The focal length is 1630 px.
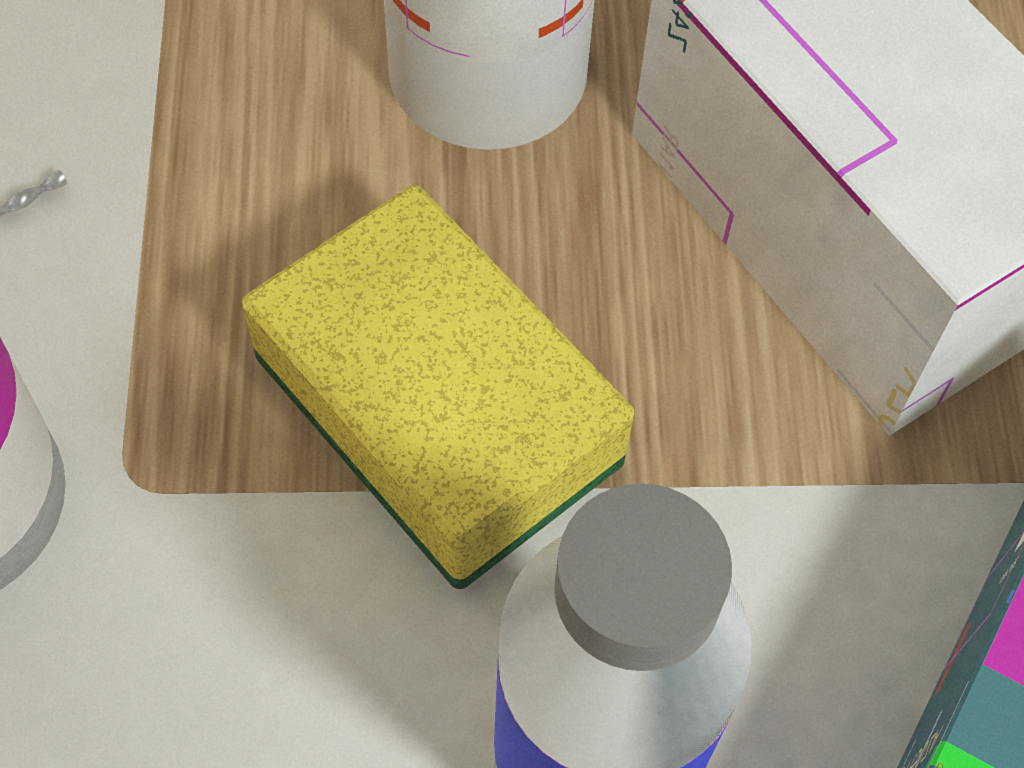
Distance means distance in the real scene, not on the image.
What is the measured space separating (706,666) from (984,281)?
13.3 centimetres

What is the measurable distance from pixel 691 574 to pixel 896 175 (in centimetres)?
15.2

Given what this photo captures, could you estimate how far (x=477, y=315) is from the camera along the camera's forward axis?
16.35 inches

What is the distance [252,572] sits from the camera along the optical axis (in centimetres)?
41.6

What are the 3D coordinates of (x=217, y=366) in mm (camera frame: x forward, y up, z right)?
(443, 5, -80)

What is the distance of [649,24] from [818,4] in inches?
1.83

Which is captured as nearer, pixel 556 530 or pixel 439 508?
pixel 439 508

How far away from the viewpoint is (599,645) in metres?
0.279

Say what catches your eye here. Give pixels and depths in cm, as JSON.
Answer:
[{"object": "bottle", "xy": [622, 639], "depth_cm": 27.3}]

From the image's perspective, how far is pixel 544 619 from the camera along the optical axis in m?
0.298

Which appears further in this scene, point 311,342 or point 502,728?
point 311,342

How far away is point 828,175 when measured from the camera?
39.5 cm

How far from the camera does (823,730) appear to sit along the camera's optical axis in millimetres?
400

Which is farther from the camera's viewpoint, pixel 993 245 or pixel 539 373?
pixel 539 373

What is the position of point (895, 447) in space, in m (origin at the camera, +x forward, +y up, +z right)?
(0.436, -0.017, 0.103)

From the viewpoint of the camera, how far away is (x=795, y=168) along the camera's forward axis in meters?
0.408

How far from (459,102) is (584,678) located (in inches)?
8.47

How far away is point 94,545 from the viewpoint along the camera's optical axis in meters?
0.418
